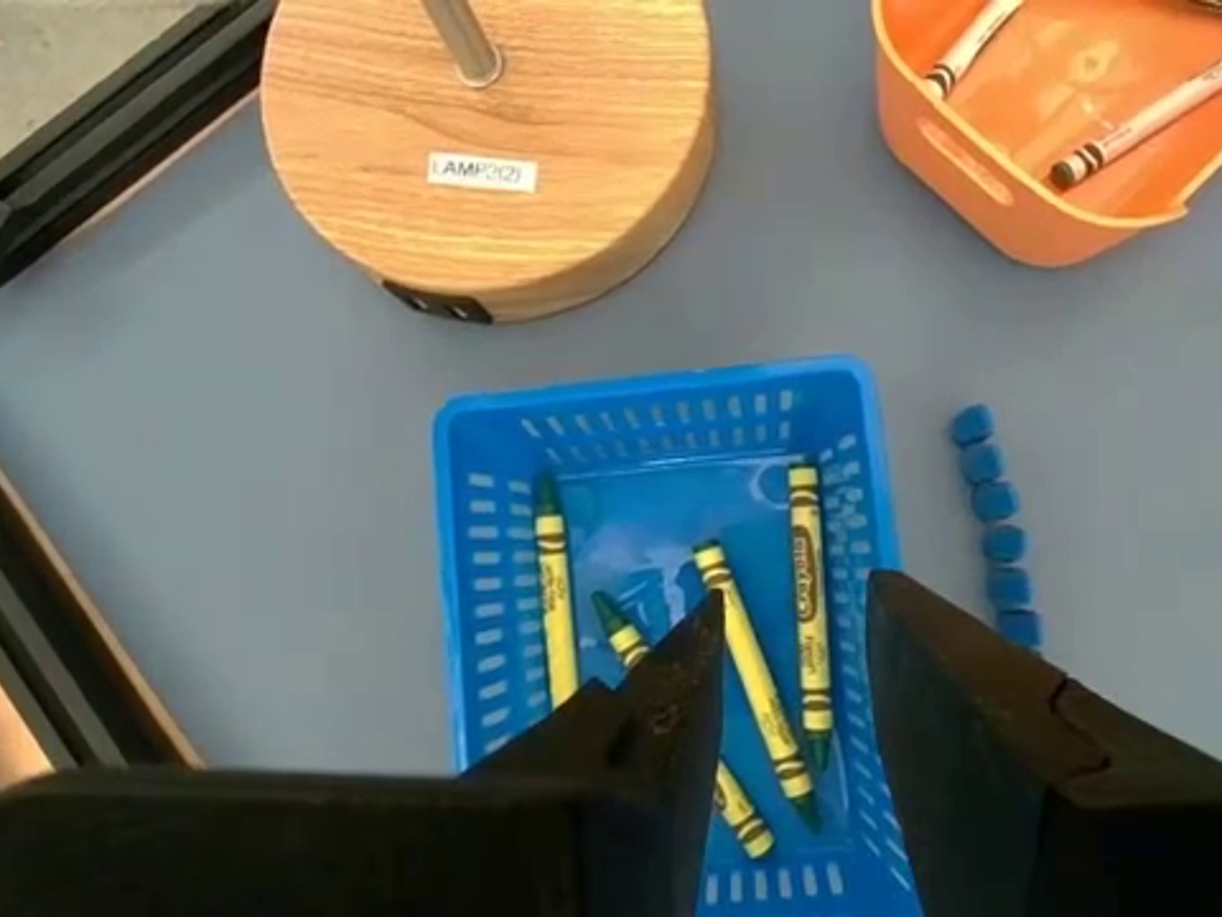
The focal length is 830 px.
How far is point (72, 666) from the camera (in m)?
0.254
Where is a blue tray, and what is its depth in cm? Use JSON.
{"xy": [670, 447], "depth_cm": 24.8}
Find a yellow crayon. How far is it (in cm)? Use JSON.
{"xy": [759, 689], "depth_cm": 24.5}
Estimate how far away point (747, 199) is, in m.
0.271
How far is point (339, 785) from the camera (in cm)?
3.5
